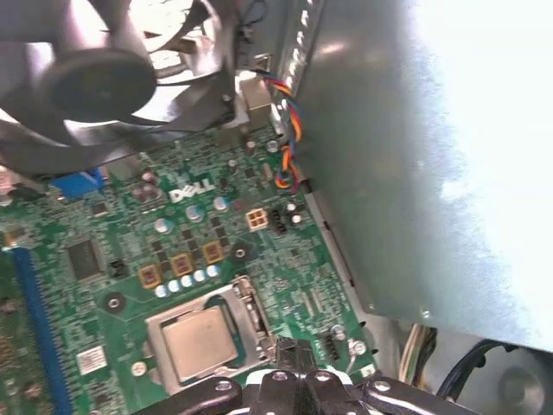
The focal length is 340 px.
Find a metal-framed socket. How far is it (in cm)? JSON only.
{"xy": [246, 304], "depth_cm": 19.1}
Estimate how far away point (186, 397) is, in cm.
9.4
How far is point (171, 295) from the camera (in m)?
0.193
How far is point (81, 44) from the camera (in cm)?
9.7
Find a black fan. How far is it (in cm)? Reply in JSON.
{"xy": [87, 78], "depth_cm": 10.4}
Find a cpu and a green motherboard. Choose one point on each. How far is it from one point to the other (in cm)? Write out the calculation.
Cpu: at (200, 341), depth: about 18.4 cm
Green motherboard: at (200, 234), depth: about 20.3 cm
Gap across the image: about 5.7 cm
Depth gap = 20.3 - 18.4 = 1.9 cm
Distance = sqrt(gap across the image^2 + depth gap^2) = sqrt(5.7^2 + 1.9^2) = 6.0 cm
